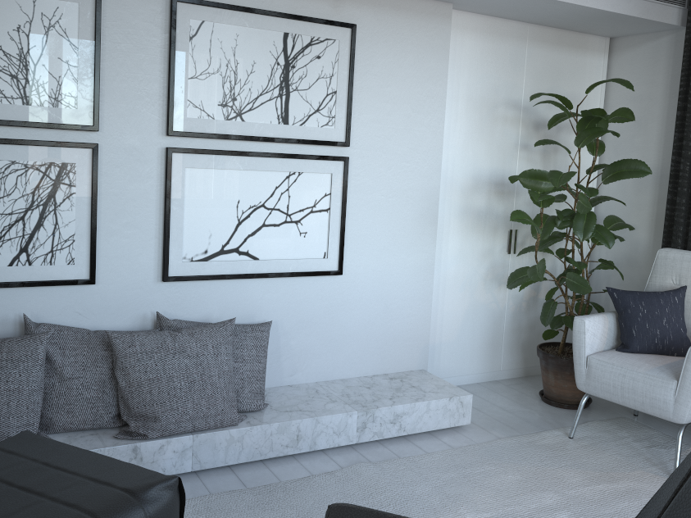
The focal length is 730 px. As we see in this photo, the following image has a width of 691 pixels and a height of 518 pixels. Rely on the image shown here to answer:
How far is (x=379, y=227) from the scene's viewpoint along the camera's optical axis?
10.8 ft

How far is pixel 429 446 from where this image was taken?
3.01 meters

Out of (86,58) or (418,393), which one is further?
(418,393)

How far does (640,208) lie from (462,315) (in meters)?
1.12

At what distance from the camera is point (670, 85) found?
3.62m

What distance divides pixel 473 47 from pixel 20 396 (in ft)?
8.21

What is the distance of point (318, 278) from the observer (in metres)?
3.19

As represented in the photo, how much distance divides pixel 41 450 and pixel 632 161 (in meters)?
2.62

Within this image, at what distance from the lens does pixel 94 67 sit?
2604mm

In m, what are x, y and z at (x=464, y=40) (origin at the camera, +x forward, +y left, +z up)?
(3.48, -0.58, 1.06)

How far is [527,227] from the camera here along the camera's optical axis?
3.86 metres

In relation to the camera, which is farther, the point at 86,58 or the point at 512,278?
the point at 512,278

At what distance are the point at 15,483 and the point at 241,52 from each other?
1778 mm

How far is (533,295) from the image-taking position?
13.0 ft

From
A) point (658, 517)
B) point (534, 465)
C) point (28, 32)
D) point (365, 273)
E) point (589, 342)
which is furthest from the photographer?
point (365, 273)

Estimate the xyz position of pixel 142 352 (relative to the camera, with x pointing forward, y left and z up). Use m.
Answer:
(2.61, 0.72, -0.33)

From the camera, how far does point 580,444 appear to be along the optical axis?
3.10 m

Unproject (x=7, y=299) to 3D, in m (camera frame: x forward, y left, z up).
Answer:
(2.62, 1.20, -0.14)

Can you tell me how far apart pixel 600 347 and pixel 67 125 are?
91.7 inches

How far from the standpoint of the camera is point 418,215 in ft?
11.1

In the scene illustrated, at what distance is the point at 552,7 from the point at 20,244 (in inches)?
96.5

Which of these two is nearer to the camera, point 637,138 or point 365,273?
point 365,273

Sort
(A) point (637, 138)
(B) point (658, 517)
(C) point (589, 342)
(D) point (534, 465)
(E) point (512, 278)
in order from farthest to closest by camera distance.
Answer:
1. (A) point (637, 138)
2. (E) point (512, 278)
3. (C) point (589, 342)
4. (D) point (534, 465)
5. (B) point (658, 517)
